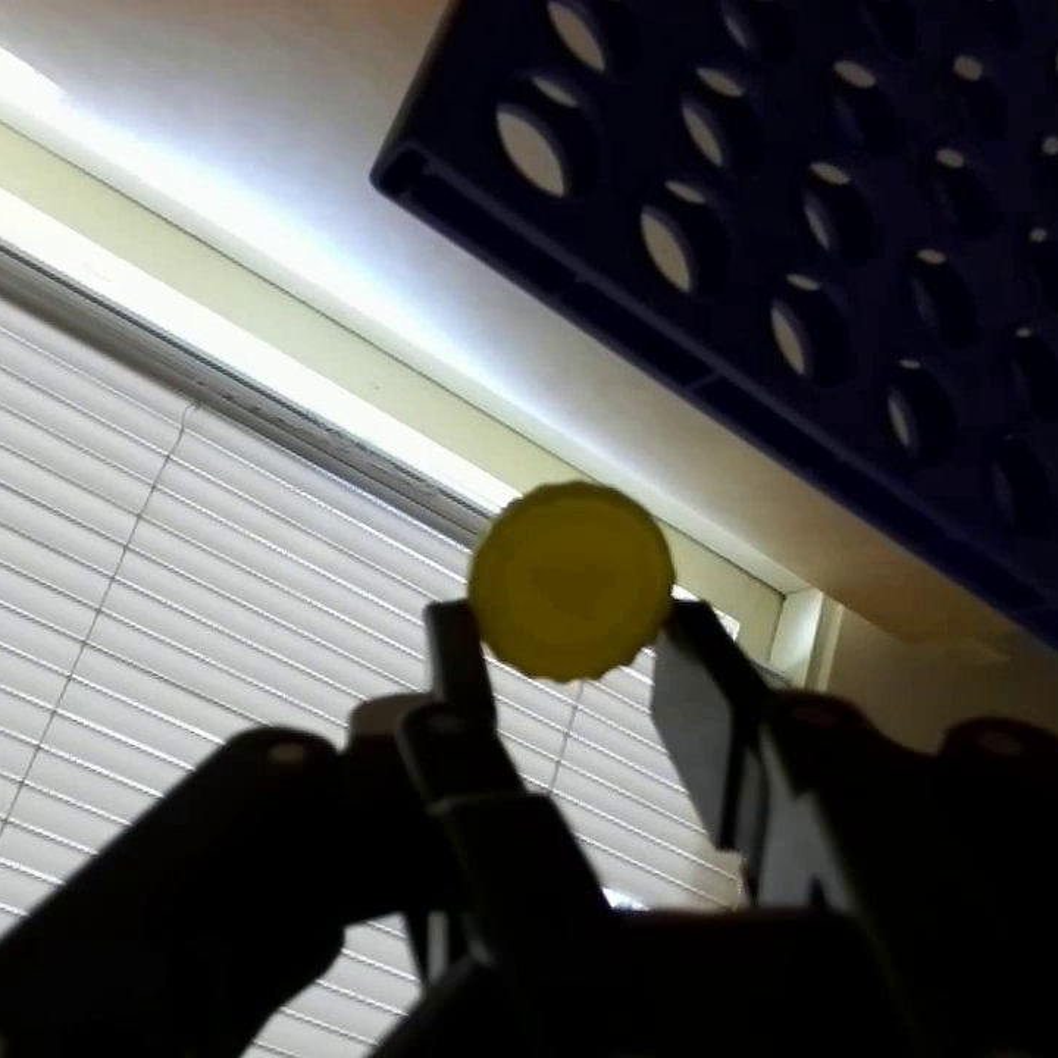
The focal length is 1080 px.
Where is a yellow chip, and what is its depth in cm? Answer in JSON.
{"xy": [572, 567], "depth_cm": 16.1}
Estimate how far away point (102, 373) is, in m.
0.653
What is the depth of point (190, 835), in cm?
10.4
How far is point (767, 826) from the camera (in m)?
0.126
